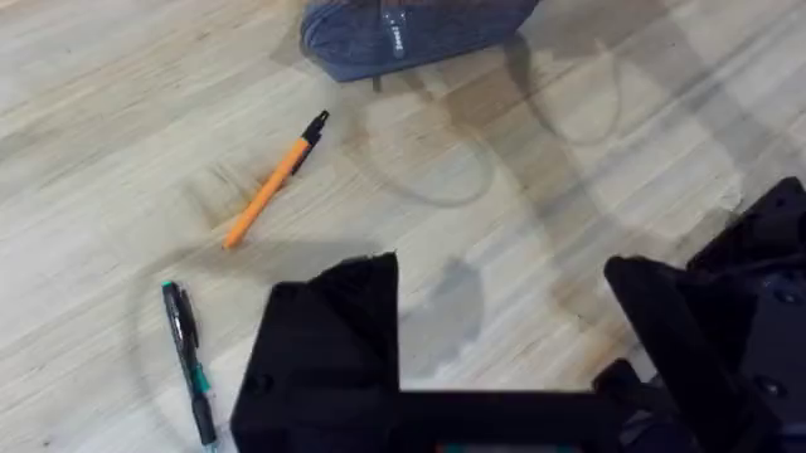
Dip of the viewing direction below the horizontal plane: 73 deg
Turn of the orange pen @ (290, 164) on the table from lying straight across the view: 57 deg
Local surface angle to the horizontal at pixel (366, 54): 71 deg
